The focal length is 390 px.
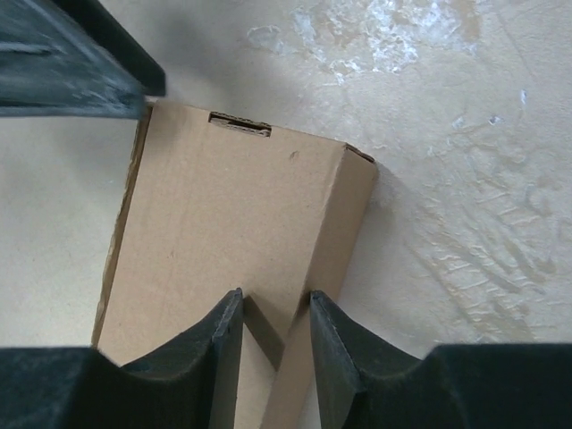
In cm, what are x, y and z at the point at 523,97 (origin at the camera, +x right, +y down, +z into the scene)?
(9.6, -4.7, 15.8)

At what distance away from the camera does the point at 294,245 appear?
5.62 inches

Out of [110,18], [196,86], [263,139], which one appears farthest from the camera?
[196,86]

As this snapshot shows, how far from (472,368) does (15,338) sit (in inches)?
13.85

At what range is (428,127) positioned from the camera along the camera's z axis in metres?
0.172

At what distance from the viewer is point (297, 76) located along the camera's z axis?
0.199 m

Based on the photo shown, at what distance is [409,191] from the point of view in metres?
0.175

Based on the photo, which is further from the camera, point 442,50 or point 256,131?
point 442,50

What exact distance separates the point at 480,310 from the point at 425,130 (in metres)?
0.081

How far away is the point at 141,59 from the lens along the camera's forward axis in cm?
17.5

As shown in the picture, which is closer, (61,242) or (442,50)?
(442,50)

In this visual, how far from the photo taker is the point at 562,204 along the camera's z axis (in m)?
0.151

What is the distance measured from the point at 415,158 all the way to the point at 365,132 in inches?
1.04

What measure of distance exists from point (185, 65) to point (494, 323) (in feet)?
0.685

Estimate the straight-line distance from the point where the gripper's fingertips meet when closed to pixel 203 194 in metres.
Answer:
0.049

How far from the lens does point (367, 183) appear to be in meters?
0.173

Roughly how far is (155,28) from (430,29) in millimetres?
162

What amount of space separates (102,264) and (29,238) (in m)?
0.080

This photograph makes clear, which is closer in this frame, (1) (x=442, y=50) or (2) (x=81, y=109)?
(2) (x=81, y=109)

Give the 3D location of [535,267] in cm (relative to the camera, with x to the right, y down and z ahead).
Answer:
(10.0, 2.1, 15.5)

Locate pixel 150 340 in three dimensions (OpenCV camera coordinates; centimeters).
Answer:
(-6.0, 5.6, 17.1)

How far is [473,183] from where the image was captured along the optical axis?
16.5cm

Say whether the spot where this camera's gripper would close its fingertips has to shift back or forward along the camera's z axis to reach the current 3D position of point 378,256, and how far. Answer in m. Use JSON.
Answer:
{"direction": "forward", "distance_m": 0.033}

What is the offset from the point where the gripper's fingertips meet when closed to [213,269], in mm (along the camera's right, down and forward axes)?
(-26, -6, 9)

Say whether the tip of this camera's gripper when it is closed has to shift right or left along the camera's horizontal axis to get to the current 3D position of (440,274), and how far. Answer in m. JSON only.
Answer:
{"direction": "right", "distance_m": 0.070}

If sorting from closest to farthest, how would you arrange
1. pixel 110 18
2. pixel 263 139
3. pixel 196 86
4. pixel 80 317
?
pixel 263 139
pixel 110 18
pixel 196 86
pixel 80 317

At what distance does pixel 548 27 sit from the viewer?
0.155m
